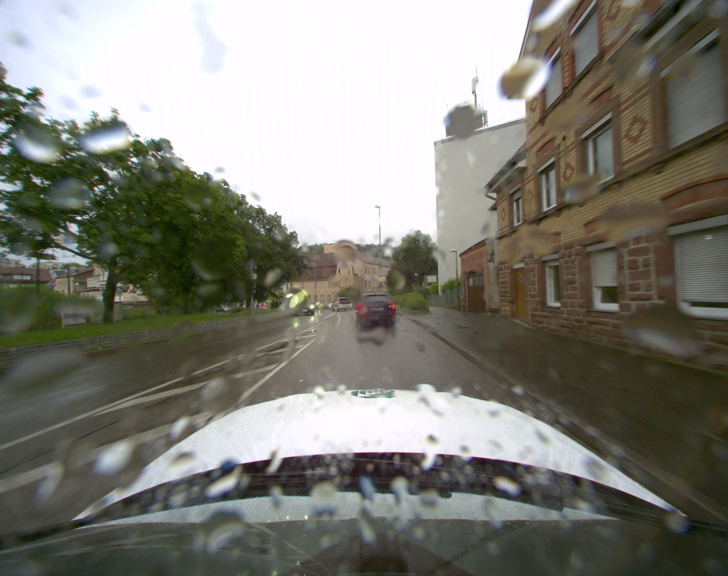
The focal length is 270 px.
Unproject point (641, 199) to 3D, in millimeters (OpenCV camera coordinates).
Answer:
(5391, -1695, 5385)

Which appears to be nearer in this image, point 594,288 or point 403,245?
point 594,288

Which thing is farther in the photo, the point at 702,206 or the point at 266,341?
the point at 266,341

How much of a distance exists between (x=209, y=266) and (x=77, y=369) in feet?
34.8

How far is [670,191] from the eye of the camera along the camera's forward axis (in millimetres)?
4829

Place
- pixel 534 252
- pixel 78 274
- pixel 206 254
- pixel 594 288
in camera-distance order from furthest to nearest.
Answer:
pixel 78 274
pixel 206 254
pixel 534 252
pixel 594 288

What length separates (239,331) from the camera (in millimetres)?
11623

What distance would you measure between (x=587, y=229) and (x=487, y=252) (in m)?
6.34

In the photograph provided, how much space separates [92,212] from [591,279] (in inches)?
619

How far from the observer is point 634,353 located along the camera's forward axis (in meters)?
5.35

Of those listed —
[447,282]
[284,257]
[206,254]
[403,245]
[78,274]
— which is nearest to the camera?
[206,254]

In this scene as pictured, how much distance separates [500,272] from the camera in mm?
11642

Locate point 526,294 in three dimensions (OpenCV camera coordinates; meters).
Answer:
(5.51, 0.27, 9.57)

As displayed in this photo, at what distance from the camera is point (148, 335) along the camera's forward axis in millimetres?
9012

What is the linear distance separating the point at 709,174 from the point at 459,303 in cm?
1435

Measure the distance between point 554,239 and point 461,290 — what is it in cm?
946

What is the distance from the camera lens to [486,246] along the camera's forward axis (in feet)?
43.2

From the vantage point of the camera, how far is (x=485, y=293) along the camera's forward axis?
1339 cm

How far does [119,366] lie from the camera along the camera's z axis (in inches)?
229

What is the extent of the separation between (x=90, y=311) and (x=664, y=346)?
32610 millimetres

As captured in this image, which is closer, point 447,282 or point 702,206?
point 702,206

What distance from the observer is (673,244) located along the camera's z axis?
4.94m

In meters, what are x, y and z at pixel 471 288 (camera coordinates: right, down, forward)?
(6.01, 0.14, 16.05)
